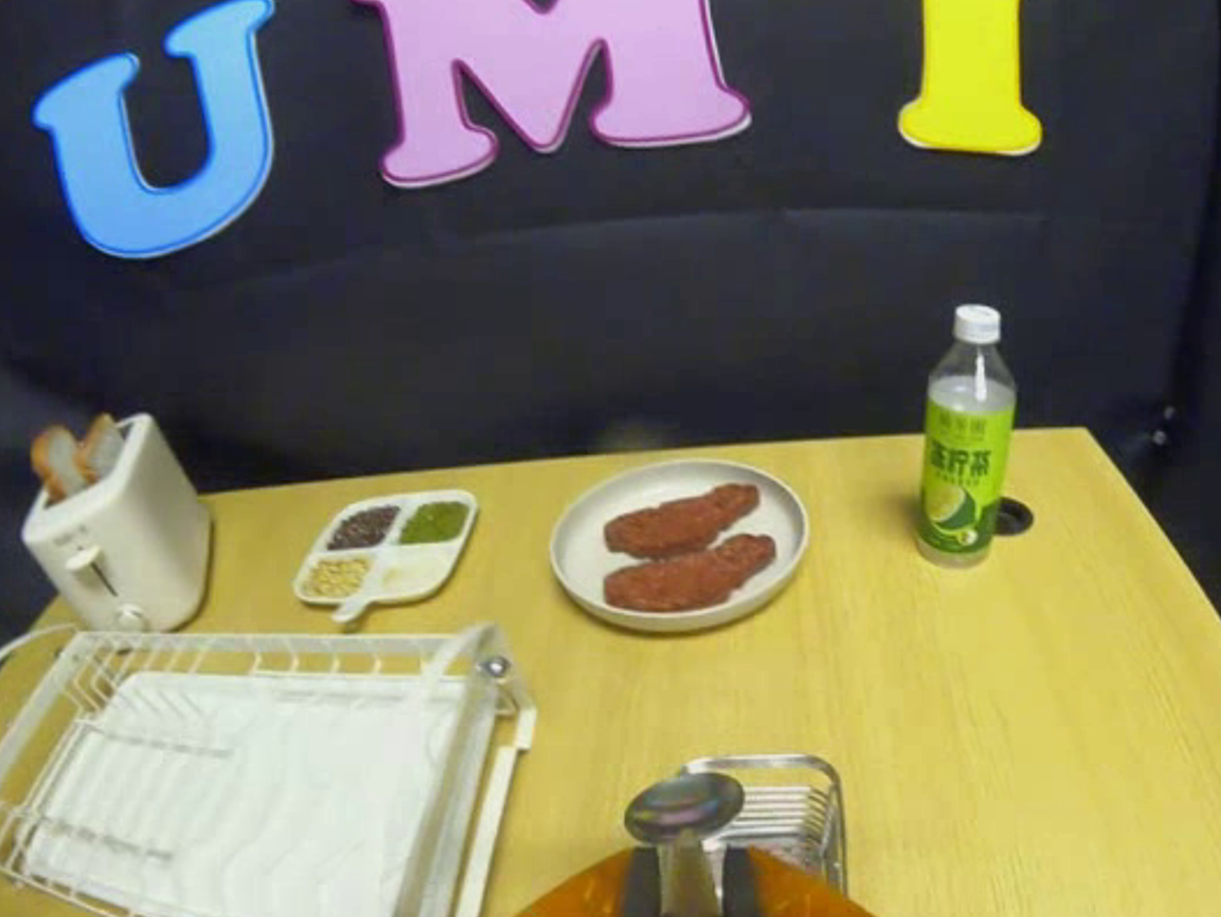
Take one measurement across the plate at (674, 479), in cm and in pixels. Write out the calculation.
Real size ≈ 19.4 cm
Opposite edges: (551, 546), (804, 546)
Apparent size = 804 - 551 = 253 px
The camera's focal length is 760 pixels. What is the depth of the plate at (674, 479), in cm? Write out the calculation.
Distance = focal length * real size / apparent size = 760 * 19.4 / 253 = 58.3 cm
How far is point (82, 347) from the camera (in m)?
0.66
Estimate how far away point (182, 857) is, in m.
0.37
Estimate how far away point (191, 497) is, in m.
0.66
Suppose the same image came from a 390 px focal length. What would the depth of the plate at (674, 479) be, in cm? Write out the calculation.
Distance = focal length * real size / apparent size = 390 * 19.4 / 253 = 29.9 cm
